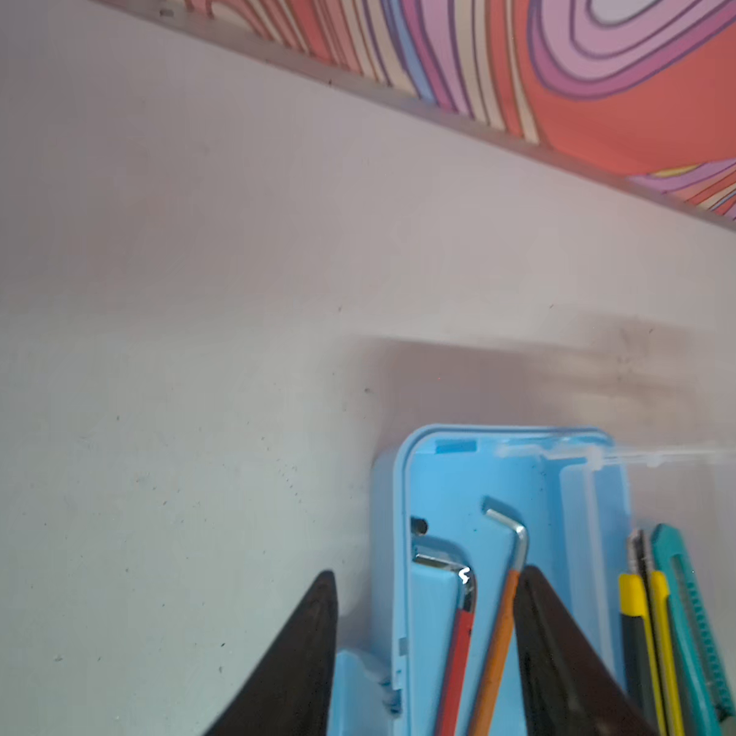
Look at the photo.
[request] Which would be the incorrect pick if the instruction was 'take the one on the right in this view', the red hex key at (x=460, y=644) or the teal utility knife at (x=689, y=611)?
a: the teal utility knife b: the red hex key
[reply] b: the red hex key
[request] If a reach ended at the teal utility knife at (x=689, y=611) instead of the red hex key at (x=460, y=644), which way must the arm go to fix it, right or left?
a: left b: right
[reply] a: left
